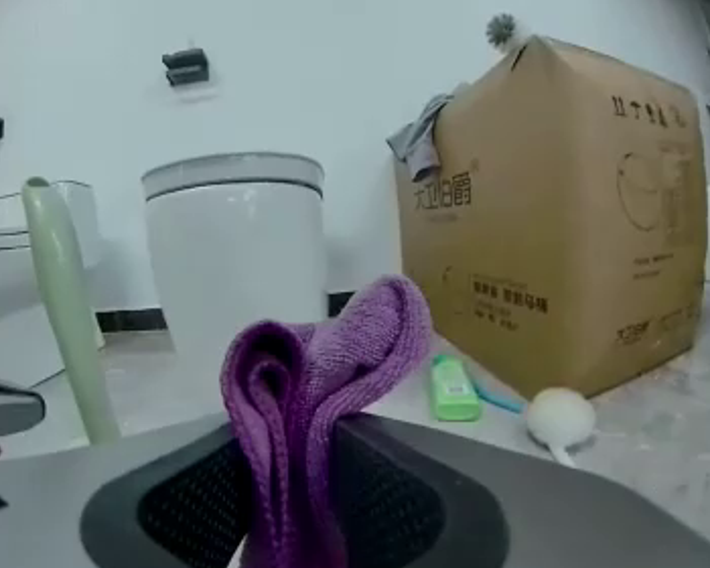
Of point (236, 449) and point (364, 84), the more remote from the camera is point (364, 84).
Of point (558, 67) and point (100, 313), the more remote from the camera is point (100, 313).
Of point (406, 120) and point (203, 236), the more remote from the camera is point (406, 120).
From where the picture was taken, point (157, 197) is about 39.1 centimeters away.
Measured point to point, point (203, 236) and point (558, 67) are 62.2 centimeters apart.
